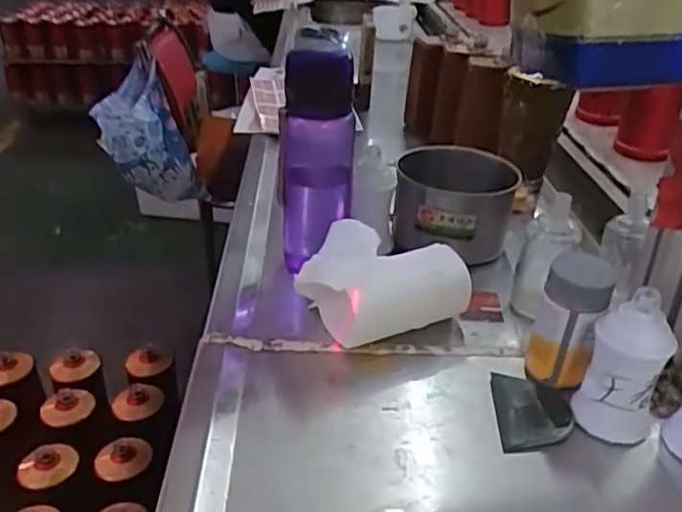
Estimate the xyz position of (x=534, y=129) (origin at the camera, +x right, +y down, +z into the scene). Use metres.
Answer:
(0.259, -0.168, 0.877)

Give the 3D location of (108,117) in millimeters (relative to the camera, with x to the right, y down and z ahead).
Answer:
(-448, -267, 1267)

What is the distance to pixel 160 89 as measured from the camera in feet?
4.467

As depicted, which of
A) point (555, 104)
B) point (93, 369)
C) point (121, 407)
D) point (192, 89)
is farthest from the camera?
point (192, 89)

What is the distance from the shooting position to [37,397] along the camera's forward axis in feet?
3.833

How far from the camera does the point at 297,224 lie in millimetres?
713

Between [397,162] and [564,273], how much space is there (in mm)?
299

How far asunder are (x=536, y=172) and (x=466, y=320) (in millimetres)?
378

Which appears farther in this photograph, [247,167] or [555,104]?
[247,167]

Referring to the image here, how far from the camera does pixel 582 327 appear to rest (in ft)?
1.723

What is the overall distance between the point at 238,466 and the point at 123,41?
2565 millimetres

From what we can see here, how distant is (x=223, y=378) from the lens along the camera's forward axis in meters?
0.562

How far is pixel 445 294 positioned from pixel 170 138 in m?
0.923

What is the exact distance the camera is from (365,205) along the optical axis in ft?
2.520

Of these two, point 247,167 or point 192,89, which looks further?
point 192,89

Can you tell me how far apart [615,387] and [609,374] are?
0.47 inches

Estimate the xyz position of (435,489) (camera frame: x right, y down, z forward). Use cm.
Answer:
(6.6, 16.3, 45.8)

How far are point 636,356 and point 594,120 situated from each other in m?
0.675

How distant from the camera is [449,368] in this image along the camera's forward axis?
0.579m

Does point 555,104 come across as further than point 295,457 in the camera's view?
Yes

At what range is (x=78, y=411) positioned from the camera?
109.0cm

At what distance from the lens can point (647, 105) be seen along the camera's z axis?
86.7cm

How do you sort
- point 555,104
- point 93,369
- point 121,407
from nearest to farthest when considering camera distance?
point 555,104, point 121,407, point 93,369
